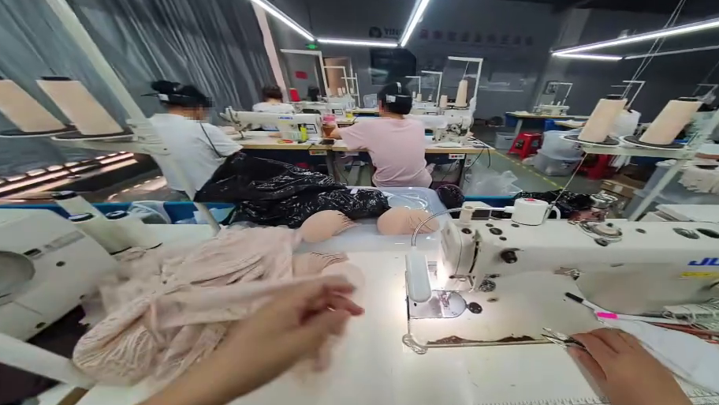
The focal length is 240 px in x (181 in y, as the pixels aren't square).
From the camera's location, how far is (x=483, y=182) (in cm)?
156.7

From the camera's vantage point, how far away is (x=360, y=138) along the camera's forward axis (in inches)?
50.47

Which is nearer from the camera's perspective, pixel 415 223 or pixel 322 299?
pixel 322 299

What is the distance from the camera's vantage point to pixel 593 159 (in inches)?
96.91

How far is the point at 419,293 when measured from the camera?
268 millimetres

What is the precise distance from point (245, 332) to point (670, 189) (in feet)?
9.210

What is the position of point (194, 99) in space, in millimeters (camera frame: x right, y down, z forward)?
(-726, -616, 1352)

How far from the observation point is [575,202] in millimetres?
502

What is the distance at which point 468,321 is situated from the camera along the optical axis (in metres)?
0.357

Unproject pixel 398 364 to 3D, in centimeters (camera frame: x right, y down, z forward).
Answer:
(5.1, 28.9, 30.9)

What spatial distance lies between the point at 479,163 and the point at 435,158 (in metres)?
0.351

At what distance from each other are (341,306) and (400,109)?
1.204 metres

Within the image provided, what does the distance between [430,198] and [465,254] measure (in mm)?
507

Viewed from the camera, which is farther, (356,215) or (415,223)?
(356,215)

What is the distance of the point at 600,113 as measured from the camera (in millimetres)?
404

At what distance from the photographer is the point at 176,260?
52.1cm

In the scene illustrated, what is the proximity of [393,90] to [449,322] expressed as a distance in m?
1.237

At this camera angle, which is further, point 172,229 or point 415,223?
point 172,229

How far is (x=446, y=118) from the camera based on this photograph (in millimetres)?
1456

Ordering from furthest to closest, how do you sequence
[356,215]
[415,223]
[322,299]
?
[356,215] → [415,223] → [322,299]

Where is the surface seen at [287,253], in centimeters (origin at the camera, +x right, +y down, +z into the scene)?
(-12.7, 12.7, 48.7)

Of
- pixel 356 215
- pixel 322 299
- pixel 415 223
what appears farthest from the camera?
pixel 356 215

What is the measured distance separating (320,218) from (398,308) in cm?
31.1
